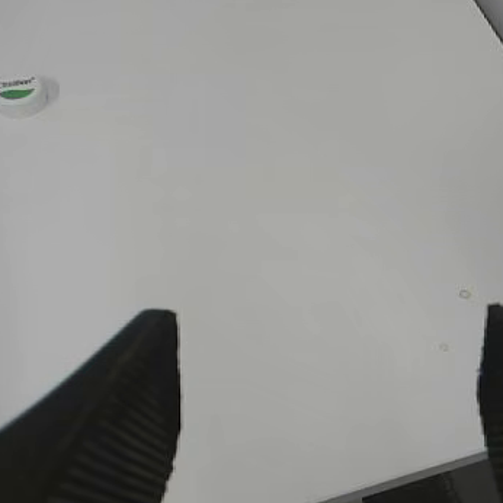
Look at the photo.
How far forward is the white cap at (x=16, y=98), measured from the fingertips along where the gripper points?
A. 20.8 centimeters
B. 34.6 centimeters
B.
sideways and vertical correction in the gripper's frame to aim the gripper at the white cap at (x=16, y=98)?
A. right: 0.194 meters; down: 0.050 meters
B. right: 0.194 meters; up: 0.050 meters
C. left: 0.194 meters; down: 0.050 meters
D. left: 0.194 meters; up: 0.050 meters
C.
